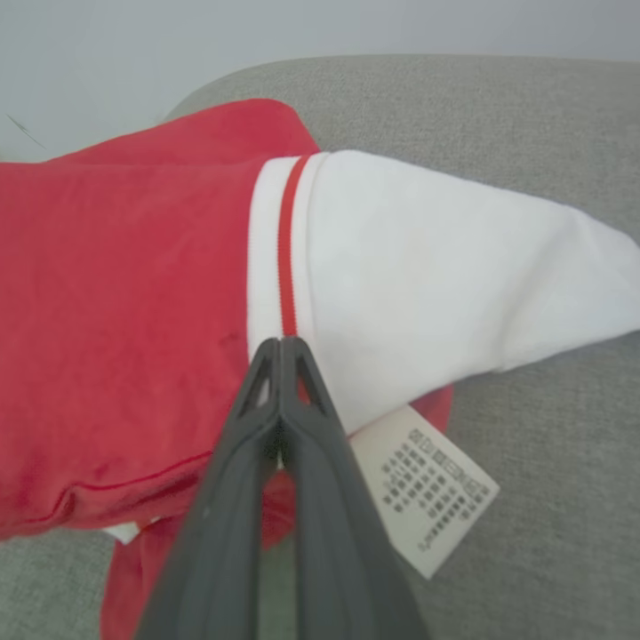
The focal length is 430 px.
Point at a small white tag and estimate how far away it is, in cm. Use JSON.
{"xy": [435, 492], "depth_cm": 9.7}
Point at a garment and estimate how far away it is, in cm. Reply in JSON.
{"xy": [201, 238], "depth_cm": 13.3}
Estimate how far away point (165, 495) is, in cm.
10.0
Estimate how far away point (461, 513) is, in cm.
9.5
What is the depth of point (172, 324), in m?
0.118
